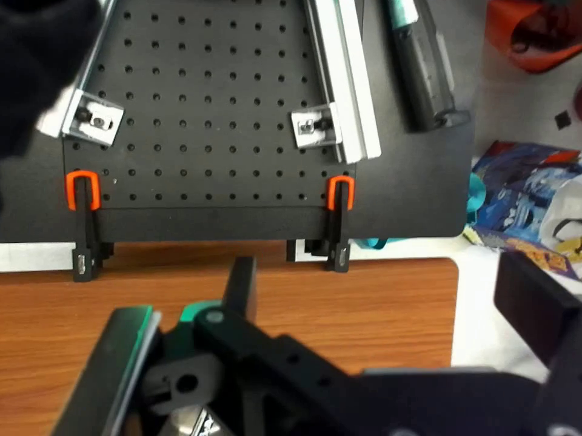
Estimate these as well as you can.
| d(the surface at (343, 349), the surface at (147, 161)) | 30.2 cm |
| d(the surface at (119, 178), the surface at (533, 86)) | 153.2 cm |
| d(the surface at (439, 261), the surface at (141, 127)) | 37.1 cm |
| estimated depth of the surface at (439, 261) | 53.9 cm |
| the surface at (147, 161) range from camera | 44.8 cm |
| depth reading for the surface at (533, 86) | 152.2 cm |
